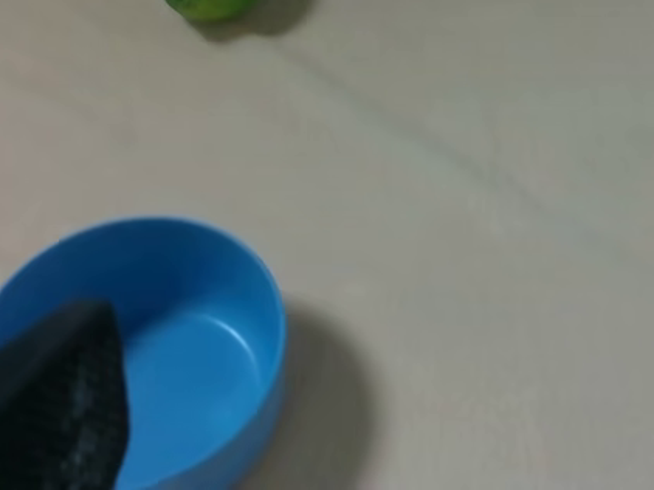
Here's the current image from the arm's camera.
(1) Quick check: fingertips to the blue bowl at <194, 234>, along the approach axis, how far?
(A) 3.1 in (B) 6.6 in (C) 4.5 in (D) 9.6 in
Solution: D
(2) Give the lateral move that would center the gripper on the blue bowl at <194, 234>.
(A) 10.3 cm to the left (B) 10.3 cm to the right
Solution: A
